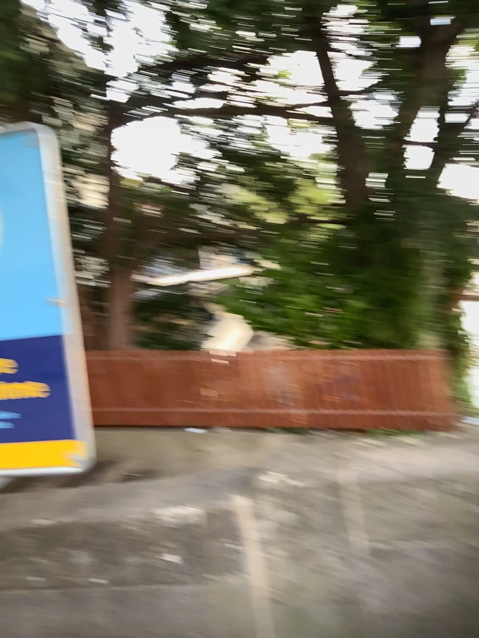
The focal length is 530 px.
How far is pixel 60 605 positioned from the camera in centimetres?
255

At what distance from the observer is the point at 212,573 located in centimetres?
232

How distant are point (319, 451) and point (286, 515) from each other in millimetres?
317

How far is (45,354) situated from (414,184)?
9.89 feet

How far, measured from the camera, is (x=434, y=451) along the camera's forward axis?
2.16m

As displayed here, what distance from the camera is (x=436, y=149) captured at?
439cm

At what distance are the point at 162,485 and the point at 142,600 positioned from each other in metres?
0.50

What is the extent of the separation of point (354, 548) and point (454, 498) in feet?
1.46

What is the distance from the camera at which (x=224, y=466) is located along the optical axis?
2.59m

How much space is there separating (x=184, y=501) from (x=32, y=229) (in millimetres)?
1318

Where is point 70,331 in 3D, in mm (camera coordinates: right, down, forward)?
(-609, 51, 1905)

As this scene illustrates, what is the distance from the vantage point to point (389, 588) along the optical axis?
2.11 metres

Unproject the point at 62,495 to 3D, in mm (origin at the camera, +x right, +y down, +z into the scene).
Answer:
(-902, 907, 2703)

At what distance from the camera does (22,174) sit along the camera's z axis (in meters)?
1.91

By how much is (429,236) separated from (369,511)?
2021mm

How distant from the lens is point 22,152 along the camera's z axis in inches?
74.8

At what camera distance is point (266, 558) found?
225cm

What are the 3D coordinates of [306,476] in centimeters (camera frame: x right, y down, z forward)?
(28, 66, 221)
